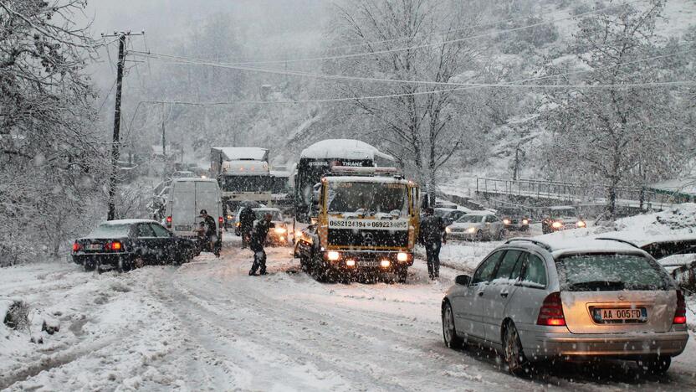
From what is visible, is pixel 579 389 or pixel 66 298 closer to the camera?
pixel 579 389

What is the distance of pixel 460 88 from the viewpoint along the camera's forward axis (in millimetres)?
37844

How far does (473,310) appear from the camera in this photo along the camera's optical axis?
30.6 feet

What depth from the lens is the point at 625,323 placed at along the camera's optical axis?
7.40 m

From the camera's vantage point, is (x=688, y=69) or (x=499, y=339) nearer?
(x=499, y=339)

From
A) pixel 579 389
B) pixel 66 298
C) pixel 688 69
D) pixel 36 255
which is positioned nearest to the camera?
pixel 579 389

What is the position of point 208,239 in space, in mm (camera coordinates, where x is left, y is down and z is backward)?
(4949, 1560, -26516)

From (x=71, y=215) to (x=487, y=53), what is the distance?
27.2 metres

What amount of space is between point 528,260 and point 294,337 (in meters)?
3.66

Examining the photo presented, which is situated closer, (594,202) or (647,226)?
(647,226)

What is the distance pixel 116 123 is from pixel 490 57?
22.2 metres

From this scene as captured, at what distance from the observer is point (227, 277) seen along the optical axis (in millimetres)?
19703

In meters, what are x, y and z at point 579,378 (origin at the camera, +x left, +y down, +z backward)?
(-2.43, 1.91, -7.85)

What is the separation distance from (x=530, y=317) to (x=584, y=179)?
32313 mm

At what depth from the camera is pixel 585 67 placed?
66875 mm

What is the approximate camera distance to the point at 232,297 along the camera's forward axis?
601 inches

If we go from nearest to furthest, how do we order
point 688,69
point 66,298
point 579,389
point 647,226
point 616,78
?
point 579,389, point 66,298, point 647,226, point 616,78, point 688,69

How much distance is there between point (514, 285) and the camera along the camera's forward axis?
329 inches

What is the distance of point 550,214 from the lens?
46.2 meters

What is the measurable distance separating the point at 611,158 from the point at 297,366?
32002mm

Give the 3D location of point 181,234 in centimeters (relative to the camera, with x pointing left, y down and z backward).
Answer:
(632, 147, -2828)

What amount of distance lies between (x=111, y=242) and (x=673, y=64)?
38.2 m

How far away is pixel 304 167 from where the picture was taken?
90.1 feet
